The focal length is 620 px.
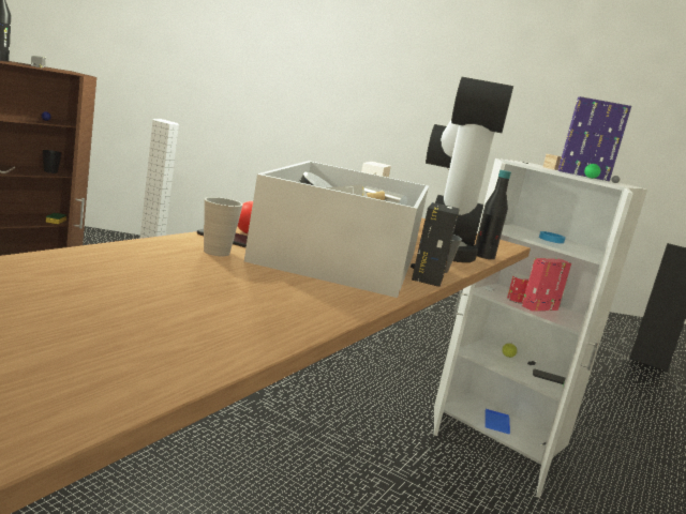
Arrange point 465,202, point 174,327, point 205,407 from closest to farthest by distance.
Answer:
point 205,407 → point 174,327 → point 465,202

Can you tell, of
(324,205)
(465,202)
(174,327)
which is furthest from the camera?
(465,202)

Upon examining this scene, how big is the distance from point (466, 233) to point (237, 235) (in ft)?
1.834

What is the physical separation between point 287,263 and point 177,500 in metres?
1.098

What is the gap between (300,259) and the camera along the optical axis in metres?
1.158

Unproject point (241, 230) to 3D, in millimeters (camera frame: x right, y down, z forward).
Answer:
(-227, -59, 1383)

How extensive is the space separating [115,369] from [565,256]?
2.307 metres

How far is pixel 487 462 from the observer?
7.982ft

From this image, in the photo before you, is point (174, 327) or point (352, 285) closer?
point (174, 327)

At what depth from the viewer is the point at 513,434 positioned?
2.674 metres

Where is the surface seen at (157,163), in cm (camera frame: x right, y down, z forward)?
(-80.4, -40.6, 267.2)

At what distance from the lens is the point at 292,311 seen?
966mm

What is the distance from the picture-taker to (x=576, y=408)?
2.609 metres

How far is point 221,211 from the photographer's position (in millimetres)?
1150

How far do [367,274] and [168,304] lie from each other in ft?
1.266

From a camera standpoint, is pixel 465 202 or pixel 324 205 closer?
pixel 324 205

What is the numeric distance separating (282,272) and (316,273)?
64 mm

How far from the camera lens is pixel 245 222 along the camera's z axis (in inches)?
53.48

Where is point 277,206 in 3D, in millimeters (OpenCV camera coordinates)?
(-122, -94, 1144)

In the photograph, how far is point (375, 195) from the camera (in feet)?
4.434

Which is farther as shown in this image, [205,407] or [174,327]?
[174,327]

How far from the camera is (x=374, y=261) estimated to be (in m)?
1.132

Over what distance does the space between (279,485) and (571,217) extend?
1603 millimetres
